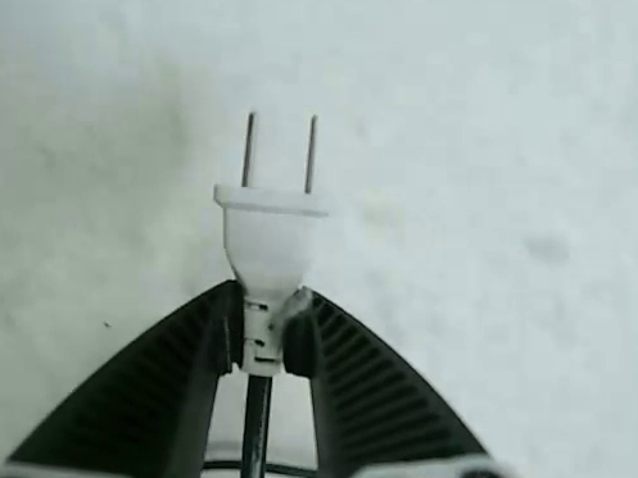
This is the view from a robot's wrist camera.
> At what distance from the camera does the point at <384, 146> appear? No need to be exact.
170 mm.
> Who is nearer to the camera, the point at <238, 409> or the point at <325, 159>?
The point at <325, 159>.
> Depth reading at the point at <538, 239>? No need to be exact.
178 mm.
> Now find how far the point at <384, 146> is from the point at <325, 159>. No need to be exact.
18 mm.
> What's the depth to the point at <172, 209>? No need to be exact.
179 mm.
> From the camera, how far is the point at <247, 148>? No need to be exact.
167 mm.
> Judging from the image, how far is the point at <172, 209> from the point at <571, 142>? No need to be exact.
119 mm.
